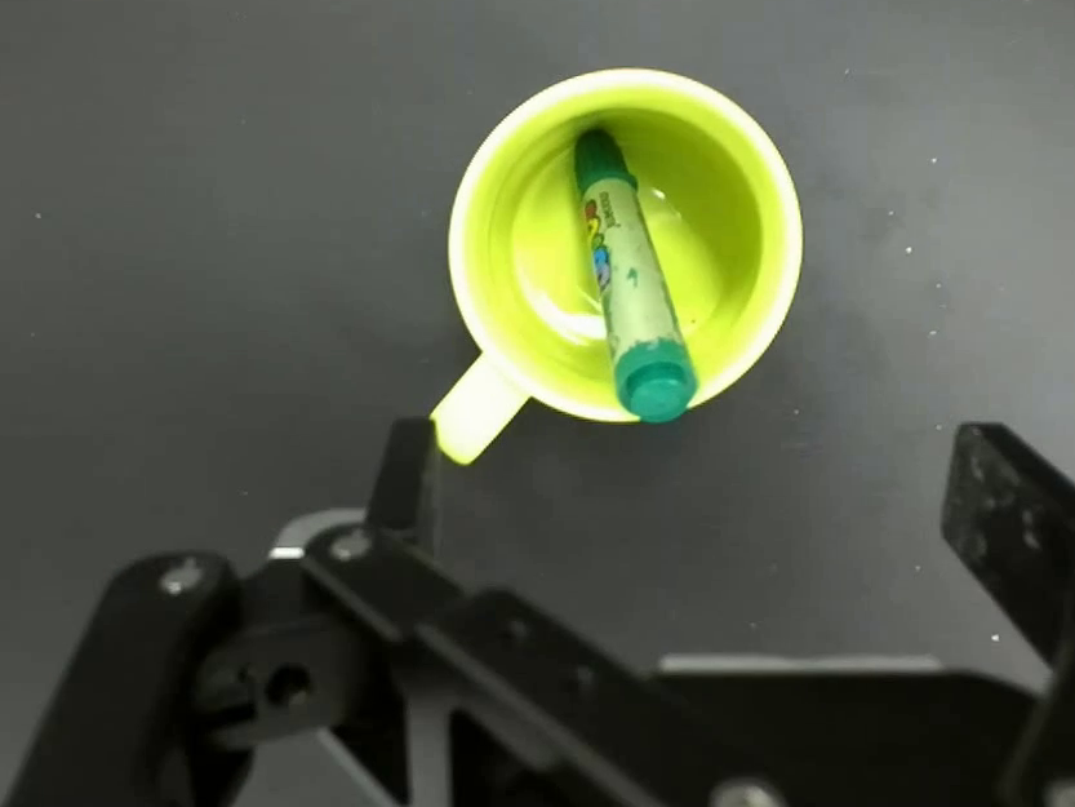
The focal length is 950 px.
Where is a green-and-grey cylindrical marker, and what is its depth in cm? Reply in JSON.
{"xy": [651, 363], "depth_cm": 21.8}
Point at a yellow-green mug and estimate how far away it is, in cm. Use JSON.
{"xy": [531, 211], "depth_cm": 31.8}
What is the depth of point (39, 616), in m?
0.364
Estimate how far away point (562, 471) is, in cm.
33.8
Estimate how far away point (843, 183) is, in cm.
31.7
